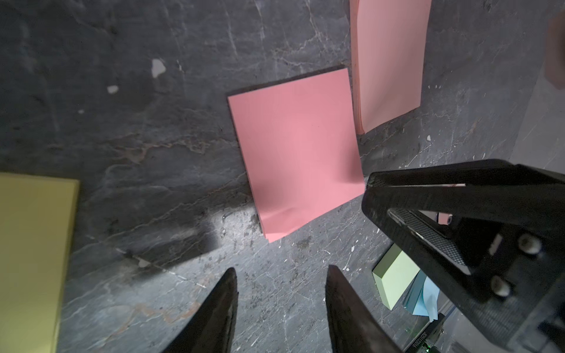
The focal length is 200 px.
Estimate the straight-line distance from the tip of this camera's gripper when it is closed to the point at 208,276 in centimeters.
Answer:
4.1

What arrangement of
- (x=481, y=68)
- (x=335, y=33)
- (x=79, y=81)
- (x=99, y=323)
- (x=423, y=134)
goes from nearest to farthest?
(x=79, y=81) → (x=99, y=323) → (x=335, y=33) → (x=423, y=134) → (x=481, y=68)

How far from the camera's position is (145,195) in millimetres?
81

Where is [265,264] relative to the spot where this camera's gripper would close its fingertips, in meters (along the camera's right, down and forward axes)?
(-0.010, 0.006, 0.030)

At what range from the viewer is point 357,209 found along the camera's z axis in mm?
163

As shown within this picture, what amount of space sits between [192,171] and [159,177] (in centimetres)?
1.3

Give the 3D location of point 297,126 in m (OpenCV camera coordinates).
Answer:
(0.008, -0.022, 0.107)

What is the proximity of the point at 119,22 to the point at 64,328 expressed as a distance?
110 mm

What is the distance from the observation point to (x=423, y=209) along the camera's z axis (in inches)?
3.96

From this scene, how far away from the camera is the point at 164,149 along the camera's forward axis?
8.0cm

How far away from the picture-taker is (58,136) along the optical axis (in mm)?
64

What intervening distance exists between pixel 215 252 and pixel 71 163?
0.067 meters

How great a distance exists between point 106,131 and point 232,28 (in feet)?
0.198

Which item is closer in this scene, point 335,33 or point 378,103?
point 335,33

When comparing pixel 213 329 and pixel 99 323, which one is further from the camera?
pixel 99 323

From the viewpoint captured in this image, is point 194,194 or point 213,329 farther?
point 194,194

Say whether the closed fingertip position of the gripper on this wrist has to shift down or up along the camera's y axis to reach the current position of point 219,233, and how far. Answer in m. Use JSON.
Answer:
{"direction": "up", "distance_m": 0.019}

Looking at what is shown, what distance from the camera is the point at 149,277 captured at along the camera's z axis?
0.090 m

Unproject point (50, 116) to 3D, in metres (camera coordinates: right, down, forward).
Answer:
(-0.072, -0.015, 0.062)

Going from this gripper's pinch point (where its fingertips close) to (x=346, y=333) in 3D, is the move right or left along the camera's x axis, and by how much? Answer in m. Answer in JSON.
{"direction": "right", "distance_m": 0.021}

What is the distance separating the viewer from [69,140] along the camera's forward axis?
65 millimetres

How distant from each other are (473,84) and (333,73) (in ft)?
0.745

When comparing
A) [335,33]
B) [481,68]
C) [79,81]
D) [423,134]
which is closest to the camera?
[79,81]

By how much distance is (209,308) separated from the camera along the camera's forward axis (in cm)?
6.9

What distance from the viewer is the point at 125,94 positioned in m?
0.070

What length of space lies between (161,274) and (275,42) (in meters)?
0.115

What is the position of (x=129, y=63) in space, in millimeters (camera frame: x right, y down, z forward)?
(-53, -34, 68)
